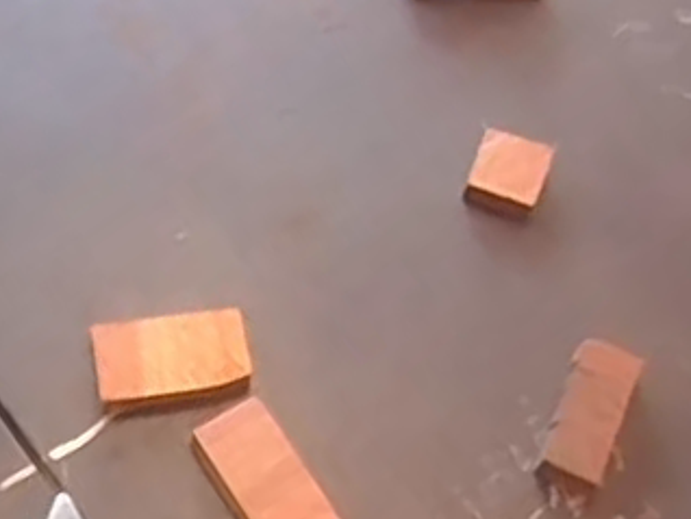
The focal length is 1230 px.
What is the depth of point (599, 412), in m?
0.43
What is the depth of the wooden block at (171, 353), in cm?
44.1
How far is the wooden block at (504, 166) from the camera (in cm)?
49.1
